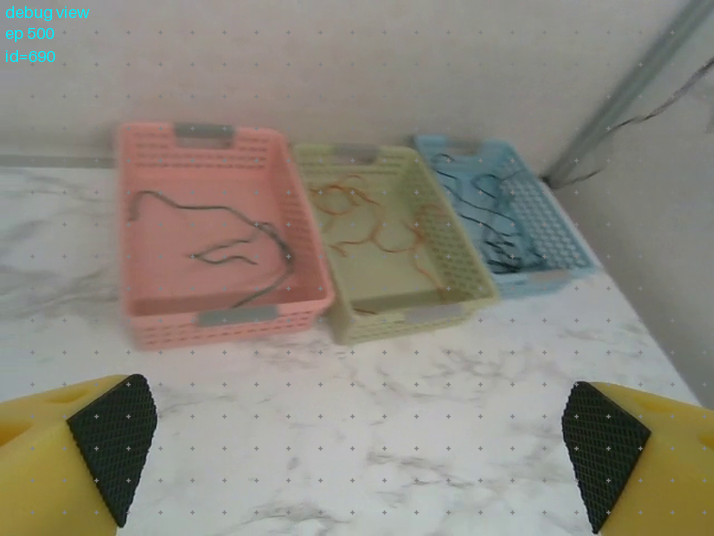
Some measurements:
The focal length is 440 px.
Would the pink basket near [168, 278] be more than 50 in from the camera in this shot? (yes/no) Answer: no
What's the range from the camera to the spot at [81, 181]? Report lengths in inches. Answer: Somewhere near 22.3 in.
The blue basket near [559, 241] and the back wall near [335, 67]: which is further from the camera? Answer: The blue basket is deeper.
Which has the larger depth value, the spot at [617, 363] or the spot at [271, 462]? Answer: The spot at [617, 363], by depth.
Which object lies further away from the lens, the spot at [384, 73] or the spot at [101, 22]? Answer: That's the spot at [384, 73].
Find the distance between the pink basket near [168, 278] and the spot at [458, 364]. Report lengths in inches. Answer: Around 15.1 in, point to point.
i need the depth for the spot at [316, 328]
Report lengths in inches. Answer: The depth is 21.4 in.
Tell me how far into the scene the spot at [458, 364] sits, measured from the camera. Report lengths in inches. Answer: Around 22.7 in.
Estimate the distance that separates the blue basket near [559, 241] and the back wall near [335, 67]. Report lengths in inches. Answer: I'd say 17.5 in.
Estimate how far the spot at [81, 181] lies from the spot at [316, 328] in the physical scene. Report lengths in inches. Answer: It's about 14.3 in.
